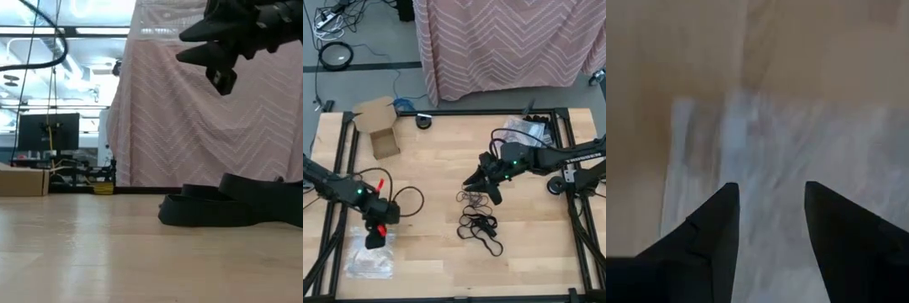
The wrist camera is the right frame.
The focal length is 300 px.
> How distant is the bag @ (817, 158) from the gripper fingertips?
about 0.053 meters
